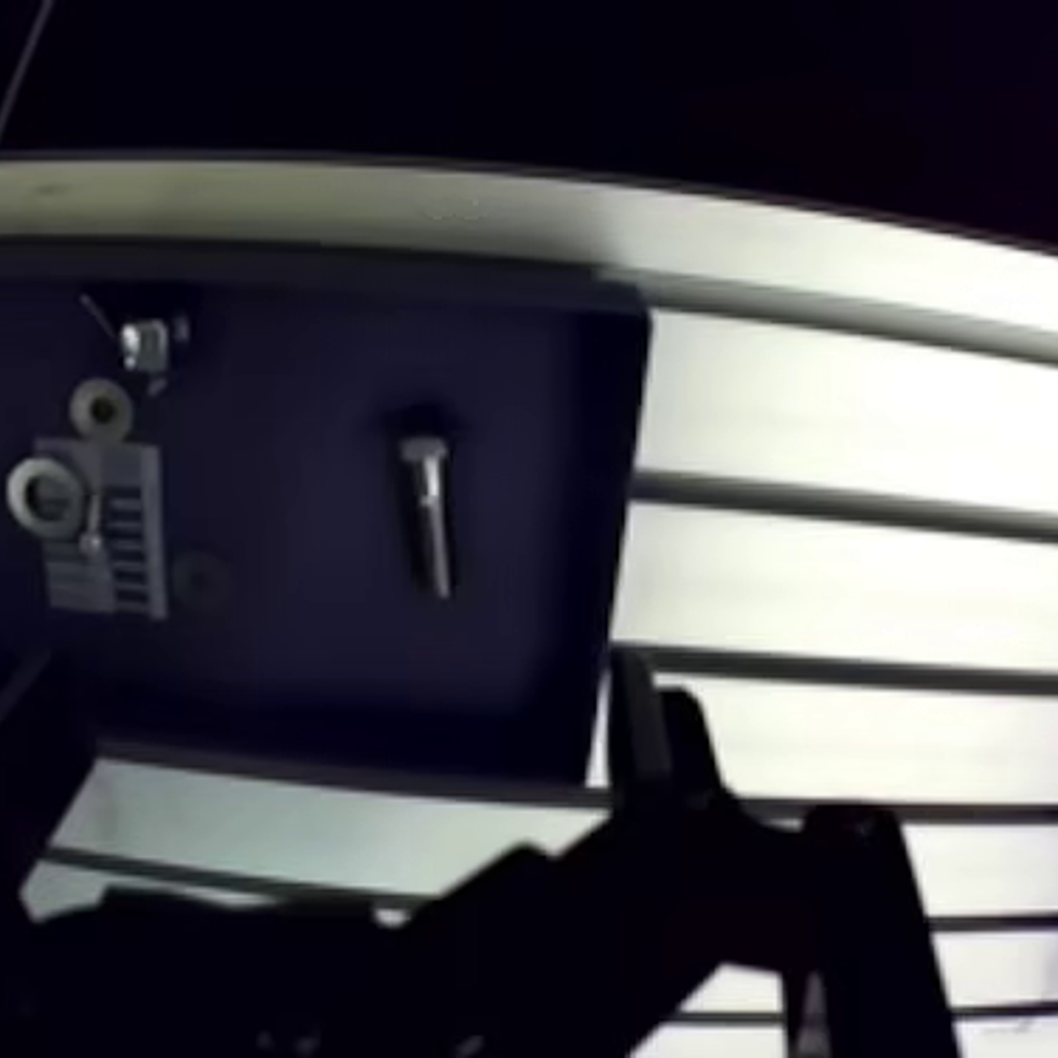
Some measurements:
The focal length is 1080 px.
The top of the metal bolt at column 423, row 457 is 0.023 m above the table.
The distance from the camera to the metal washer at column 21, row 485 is 0.262 m.
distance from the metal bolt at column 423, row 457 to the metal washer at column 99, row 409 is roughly 0.087 m
